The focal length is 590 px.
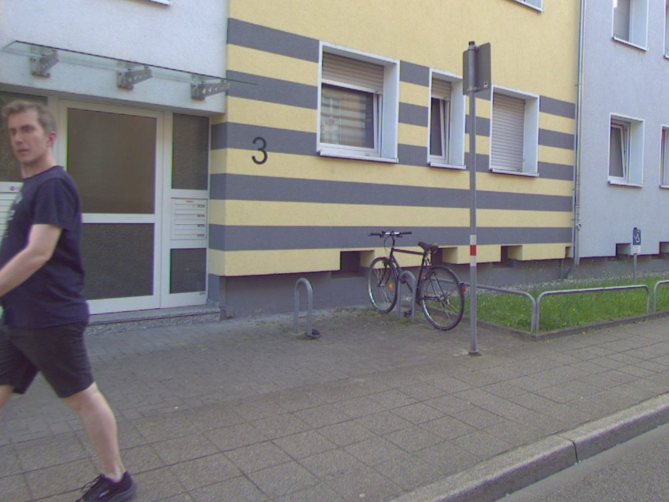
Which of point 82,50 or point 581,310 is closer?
point 82,50

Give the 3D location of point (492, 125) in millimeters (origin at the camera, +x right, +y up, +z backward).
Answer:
(2586, 1991, -9345)

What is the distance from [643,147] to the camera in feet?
38.0

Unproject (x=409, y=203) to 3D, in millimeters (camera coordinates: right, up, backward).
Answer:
(1061, 648, -8191)

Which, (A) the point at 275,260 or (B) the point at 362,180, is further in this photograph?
(B) the point at 362,180

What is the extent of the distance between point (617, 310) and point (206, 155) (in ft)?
18.1

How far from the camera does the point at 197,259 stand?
716cm

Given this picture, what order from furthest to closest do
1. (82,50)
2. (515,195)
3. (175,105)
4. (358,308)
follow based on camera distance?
(515,195) > (358,308) > (175,105) > (82,50)

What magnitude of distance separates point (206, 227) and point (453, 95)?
14.1 feet

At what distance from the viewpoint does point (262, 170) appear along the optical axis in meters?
6.94

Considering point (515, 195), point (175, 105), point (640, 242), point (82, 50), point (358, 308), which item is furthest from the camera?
point (640, 242)

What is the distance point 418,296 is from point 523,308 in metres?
1.30

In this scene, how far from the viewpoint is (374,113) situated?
8.25 m

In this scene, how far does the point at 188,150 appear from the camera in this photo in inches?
270

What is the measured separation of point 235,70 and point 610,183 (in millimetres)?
7884

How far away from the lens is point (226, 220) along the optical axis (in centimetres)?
673

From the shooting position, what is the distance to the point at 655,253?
495 inches

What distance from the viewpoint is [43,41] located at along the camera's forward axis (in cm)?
568

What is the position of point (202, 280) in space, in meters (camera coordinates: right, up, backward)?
(-1.51, -0.32, -7.08)

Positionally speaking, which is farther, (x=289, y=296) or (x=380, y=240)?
(x=380, y=240)

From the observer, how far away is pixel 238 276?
7024 mm

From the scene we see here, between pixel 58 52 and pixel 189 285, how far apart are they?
267 centimetres

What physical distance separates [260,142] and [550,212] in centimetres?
573
